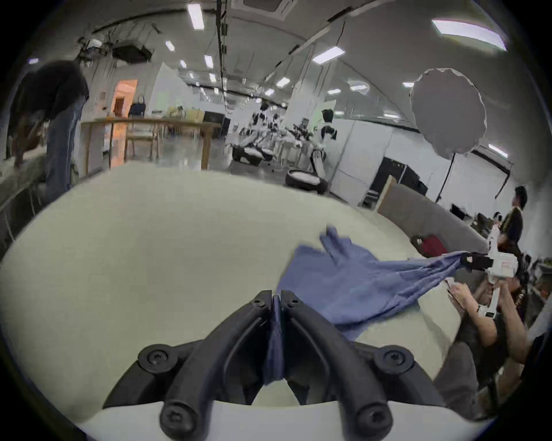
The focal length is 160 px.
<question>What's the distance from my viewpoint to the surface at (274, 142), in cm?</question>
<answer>465.1 centimeters</answer>
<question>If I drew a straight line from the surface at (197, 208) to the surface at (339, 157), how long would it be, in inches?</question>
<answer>139.7 inches</answer>
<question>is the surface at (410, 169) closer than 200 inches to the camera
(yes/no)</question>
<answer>yes</answer>
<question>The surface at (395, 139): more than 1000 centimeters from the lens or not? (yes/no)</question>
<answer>no</answer>
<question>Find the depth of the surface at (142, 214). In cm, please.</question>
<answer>37.1 centimeters</answer>
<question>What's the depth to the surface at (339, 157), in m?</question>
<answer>3.308 meters</answer>
